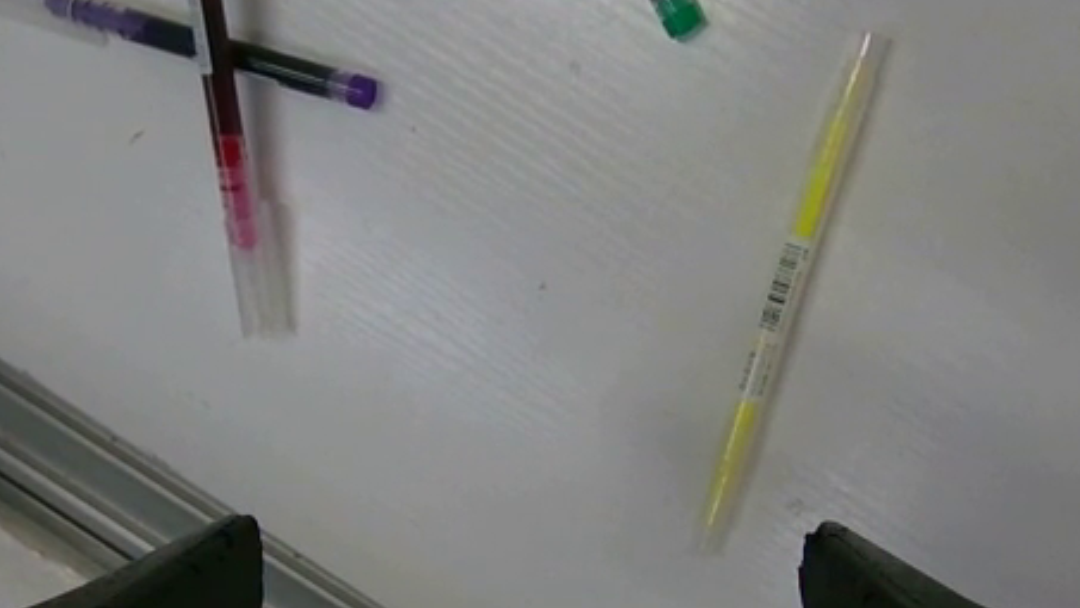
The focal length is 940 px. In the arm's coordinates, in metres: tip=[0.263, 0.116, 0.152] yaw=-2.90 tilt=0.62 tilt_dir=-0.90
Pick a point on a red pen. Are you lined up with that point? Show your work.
Red pen: at (253, 258)
Where the gripper would land if lowered vertically: (684, 346)
Offset right in the image ≈ -0.139 m
Offset up in the image ≈ 0.021 m
Image right, in the arm's axes = (cos(yaw), sin(yaw)) = (cos(-2.90), sin(-2.90)) = (-0.971, -0.239)
Image up, in the arm's axes = (-sin(yaw), cos(yaw)) = (0.239, -0.971)
Move = offset right × image right + offset up × image up = -0.139 × (-0.971, -0.239) + 0.021 × (0.239, -0.971) = (0.140, 0.013) m
New position = tip + move = (0.263, 0.116) + (0.140, 0.013) = (0.403, 0.129) m
Length of the move = √(0.140² + 0.013²) = 0.141 m
Lined up (within 0.02 m)? 0.141 ≥ 0.02, so no
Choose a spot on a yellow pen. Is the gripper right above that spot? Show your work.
Yellow pen: at (833, 151)
Where the gripper would land if lowered vertically: (684, 346)
Offset right in the image ≈ 0.038 m
Offset up in the image ≈ 0.055 m
Image right, in the arm's axes = (cos(yaw), sin(yaw)) = (cos(-2.90), sin(-2.90)) = (-0.971, -0.239)
Image up, in the arm's axes = (-sin(yaw), cos(yaw)) = (0.239, -0.971)
Move = offset right × image right + offset up × image up = 0.038 × (-0.971, -0.239) + 0.055 × (0.239, -0.971) = (-0.024, -0.062) m
New position = tip + move = (0.263, 0.116) + (-0.024, -0.062) = (0.239, 0.054) m
Length of the move = √((-0.024)² + (-0.062)²) = 0.066 m
Lined up (within 0.02 m)? 0.066 ≥ 0.02, so no
